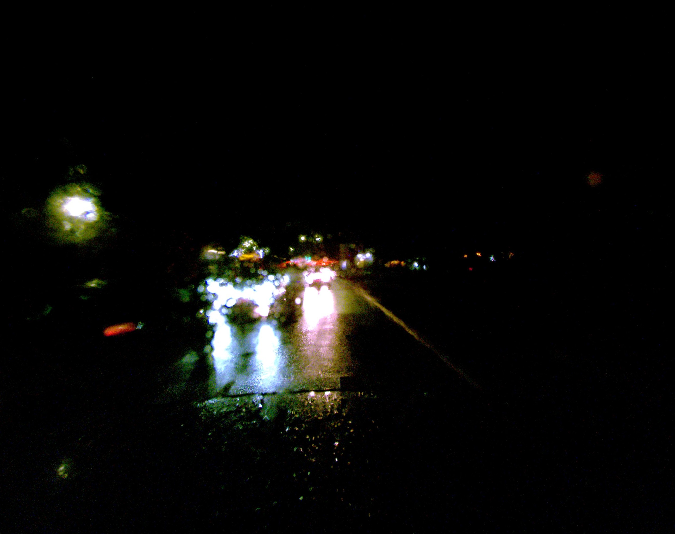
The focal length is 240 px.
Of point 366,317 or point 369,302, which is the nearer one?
point 366,317

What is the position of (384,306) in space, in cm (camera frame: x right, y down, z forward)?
(172, 138, 896)

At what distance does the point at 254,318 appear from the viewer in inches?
321

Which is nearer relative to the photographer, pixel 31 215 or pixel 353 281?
pixel 31 215

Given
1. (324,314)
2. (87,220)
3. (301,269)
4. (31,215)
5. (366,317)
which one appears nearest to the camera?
(366,317)

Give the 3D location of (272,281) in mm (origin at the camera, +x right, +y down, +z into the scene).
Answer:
(-2837, 519, 10101)

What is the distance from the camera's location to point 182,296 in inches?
160

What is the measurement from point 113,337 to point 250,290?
18.9 feet

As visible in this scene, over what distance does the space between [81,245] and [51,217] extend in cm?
157

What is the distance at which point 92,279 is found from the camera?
11.5m

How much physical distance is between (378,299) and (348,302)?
4.59ft

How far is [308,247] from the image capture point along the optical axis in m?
77.9

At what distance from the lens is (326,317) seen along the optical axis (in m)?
7.98

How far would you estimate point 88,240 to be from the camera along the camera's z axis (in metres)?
11.4

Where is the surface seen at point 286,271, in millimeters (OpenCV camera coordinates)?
(-7530, 265, 34257)

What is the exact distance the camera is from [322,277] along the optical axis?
2059cm

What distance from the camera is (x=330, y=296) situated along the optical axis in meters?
13.5

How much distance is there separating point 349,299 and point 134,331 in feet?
31.6

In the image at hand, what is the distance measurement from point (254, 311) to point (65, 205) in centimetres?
1035

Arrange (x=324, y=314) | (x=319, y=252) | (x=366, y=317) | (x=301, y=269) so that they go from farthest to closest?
1. (x=301, y=269)
2. (x=319, y=252)
3. (x=324, y=314)
4. (x=366, y=317)

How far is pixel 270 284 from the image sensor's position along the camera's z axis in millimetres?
9324

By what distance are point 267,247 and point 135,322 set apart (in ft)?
244

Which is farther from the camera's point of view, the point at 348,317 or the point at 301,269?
the point at 301,269
